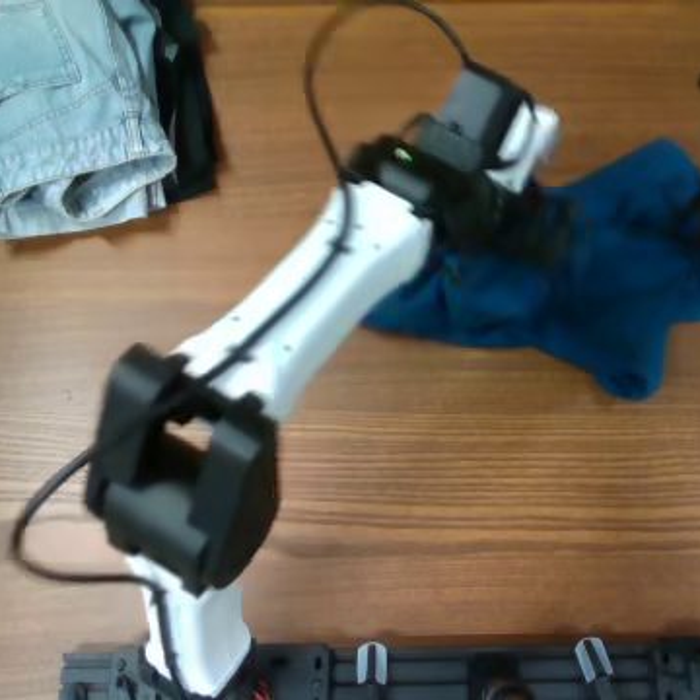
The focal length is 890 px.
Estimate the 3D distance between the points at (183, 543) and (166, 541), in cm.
1.1
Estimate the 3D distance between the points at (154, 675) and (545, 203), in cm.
47.8
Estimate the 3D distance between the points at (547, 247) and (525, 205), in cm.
4.1
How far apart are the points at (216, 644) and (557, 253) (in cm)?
40.2
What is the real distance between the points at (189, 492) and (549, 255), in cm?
38.0
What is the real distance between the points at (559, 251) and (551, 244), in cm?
1.0
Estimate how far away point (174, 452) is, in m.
0.498
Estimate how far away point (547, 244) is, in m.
0.748
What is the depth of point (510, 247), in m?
0.741
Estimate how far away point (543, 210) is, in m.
0.728
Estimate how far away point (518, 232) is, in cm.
73.8
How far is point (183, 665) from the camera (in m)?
0.635
